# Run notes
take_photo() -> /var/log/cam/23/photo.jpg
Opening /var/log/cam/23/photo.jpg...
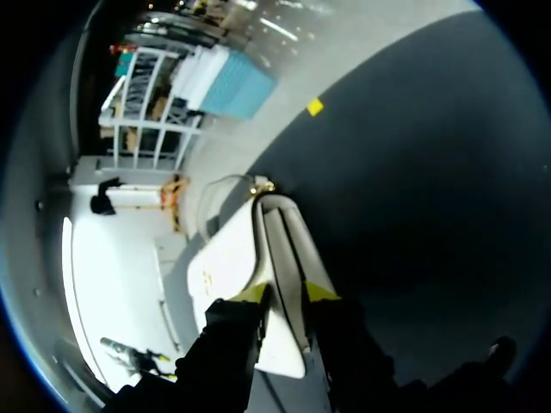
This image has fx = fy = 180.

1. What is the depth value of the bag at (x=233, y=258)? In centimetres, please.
13
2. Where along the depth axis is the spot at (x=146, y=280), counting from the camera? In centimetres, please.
220
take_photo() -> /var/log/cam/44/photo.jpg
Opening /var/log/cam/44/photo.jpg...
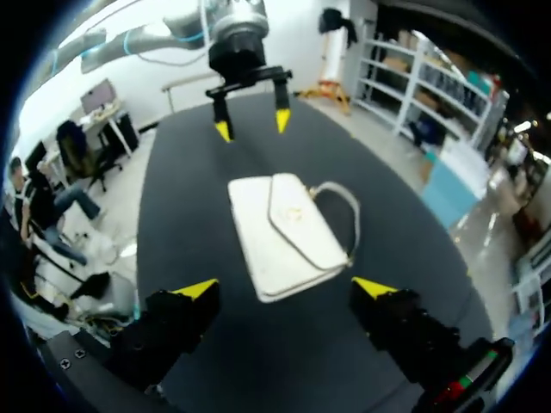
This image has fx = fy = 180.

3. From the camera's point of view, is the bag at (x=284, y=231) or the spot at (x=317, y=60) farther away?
spot at (x=317, y=60)
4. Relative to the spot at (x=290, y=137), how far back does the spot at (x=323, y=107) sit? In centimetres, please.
213
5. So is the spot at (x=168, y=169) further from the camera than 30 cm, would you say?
Yep.
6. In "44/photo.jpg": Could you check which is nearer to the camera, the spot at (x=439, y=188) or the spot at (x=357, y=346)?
spot at (x=357, y=346)
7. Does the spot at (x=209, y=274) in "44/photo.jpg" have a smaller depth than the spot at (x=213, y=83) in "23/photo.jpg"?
Yep.
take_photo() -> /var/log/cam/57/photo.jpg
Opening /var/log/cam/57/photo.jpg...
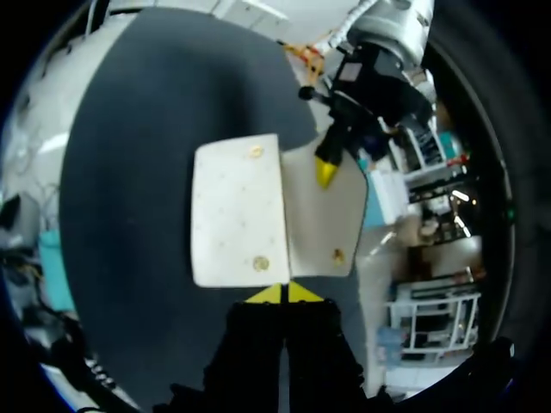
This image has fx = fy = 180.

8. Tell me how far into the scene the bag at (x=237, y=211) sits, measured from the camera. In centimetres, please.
22
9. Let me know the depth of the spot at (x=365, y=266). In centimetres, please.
237
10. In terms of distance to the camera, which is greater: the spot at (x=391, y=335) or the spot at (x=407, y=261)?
spot at (x=407, y=261)
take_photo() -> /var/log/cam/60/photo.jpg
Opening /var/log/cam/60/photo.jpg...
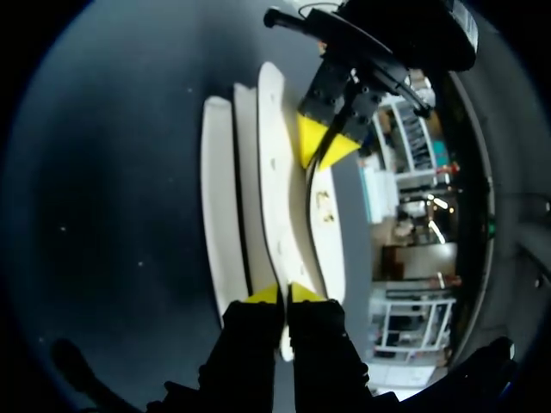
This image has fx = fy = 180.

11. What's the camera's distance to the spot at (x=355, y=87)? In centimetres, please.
10
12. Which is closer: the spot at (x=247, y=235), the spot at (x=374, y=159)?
spot at (x=247, y=235)
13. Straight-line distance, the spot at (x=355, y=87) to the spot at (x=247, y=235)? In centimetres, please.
14
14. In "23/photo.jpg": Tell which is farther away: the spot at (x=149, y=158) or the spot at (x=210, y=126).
spot at (x=149, y=158)
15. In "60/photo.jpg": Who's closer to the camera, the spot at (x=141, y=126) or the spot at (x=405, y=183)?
spot at (x=141, y=126)
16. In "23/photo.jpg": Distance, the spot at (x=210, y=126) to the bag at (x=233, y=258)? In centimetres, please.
267
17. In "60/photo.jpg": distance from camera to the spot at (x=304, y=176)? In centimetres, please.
14
